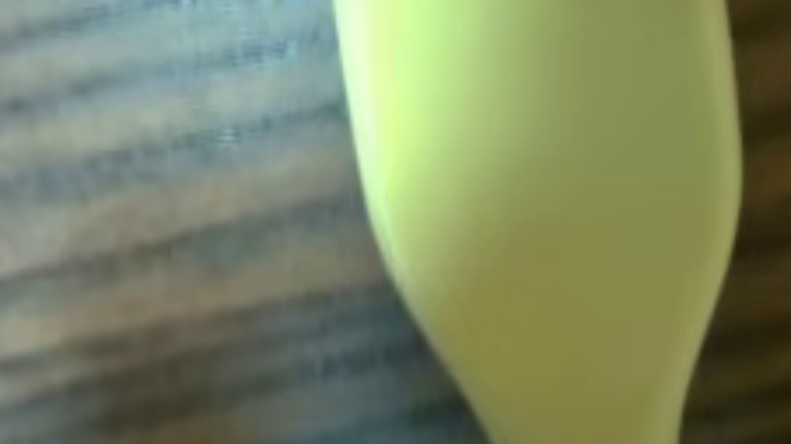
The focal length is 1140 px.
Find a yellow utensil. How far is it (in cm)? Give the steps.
Location: (533, 47)
Opposite edges: (378, 235), (736, 191)
Size in the image = √((736 - 378)² + (235 - 191)²) = 361 px
Physical size ≈ 2.4 cm
Depth = focal length × physical size / size in the image = 1140 × 2.4 / 361 = 7.6 cm
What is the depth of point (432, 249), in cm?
7.7
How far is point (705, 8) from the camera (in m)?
0.07
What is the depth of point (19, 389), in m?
0.09
